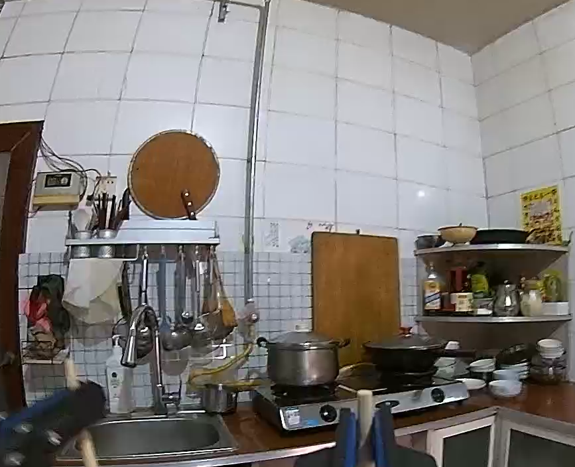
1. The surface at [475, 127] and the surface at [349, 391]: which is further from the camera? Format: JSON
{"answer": "surface at [475, 127]"}
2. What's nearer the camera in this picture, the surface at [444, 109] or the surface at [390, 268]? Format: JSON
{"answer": "surface at [390, 268]"}
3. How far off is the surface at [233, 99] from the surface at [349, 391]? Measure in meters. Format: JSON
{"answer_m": 1.30}
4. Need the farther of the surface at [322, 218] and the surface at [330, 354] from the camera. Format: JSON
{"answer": "surface at [322, 218]"}
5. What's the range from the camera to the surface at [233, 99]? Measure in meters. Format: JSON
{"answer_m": 1.76}
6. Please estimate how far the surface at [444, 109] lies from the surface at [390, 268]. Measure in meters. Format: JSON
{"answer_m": 1.04}
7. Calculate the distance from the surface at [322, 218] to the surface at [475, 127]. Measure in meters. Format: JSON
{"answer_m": 1.21}
